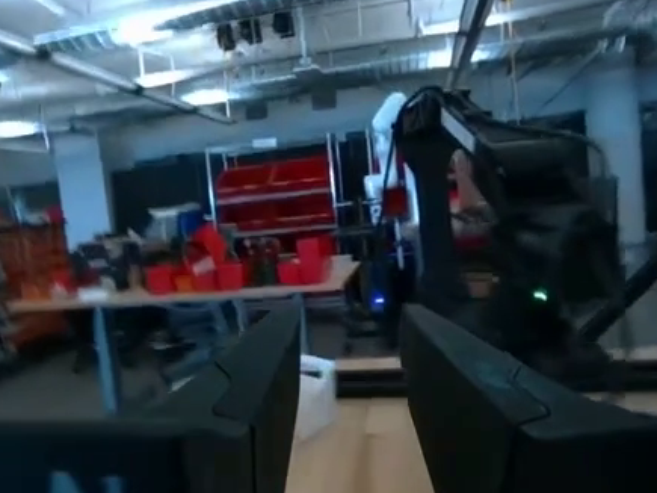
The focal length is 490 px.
From where the picture was taken, the spot at pixel (62, 285) is about 2.92 m away.
Between the spot at pixel (109, 279) and the spot at pixel (552, 185), the lens is nearest to the spot at pixel (552, 185).
The camera sees the spot at pixel (27, 413) at a depth of 3.24 m.
The nearer to the camera, of the spot at pixel (414, 15) and the spot at pixel (111, 97), is the spot at pixel (414, 15).
The distance from the spot at pixel (414, 15) to the spot at pixel (27, 413) is 4.38 m.
The direct distance between the spot at pixel (111, 97) and the spot at pixel (62, 285) works out to 2.89 m.
